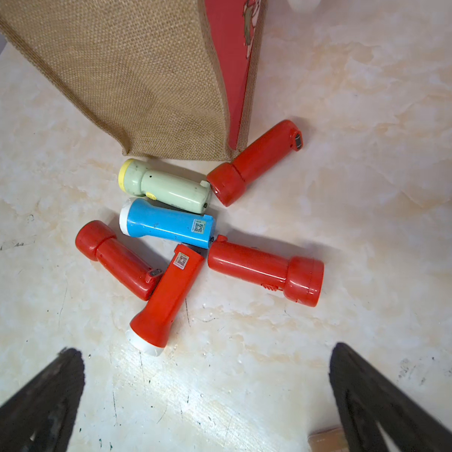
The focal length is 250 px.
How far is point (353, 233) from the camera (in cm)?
28.8
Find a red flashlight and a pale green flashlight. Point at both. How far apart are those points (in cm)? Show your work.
Red flashlight: at (229, 179), depth ≈ 29.7 cm
Pale green flashlight: at (141, 181), depth ≈ 33.2 cm
Offset across the image ≈ 11.2 cm
Depth offset = 33.2 − 29.7 = 3.5 cm
Distance = √(offset across the image² + depth offset²) = √(11.2² + 3.5²) = 11.7 cm
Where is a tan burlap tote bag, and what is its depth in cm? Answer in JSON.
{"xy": [129, 57], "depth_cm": 21.4}
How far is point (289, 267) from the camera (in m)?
0.26
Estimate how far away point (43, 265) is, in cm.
38.5
